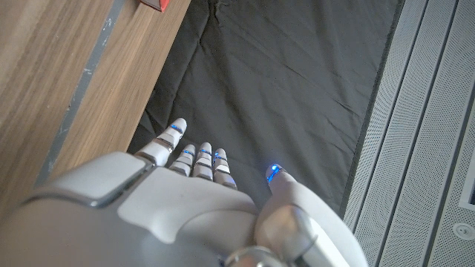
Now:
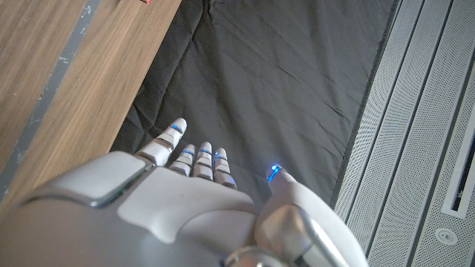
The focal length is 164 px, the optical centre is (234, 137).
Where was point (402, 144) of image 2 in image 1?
[413, 141]
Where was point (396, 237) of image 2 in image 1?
[411, 233]
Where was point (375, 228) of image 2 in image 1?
[388, 224]
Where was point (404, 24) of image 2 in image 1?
[411, 15]
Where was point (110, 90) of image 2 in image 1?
[126, 97]
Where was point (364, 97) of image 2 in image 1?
[373, 92]
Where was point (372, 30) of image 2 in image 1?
[379, 23]
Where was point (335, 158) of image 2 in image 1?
[345, 155]
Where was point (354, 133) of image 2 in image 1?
[364, 129]
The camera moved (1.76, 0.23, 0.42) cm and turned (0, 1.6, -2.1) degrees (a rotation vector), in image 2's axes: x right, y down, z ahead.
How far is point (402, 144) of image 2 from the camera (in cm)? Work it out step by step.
In image 1: (413, 141)
Lens distortion: small
With the camera's turn undone = (413, 141) rotated by (0, -1.6, 2.1) degrees = (403, 147)
Disparity in y = 147 - 144 = 3 px, too small to triangulate
Estimated depth: about 115.3 cm
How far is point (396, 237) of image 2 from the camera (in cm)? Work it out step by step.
In image 1: (411, 233)
Lens distortion: small, but non-square pixels can throw off triangulation
Estimated depth: about 103.6 cm
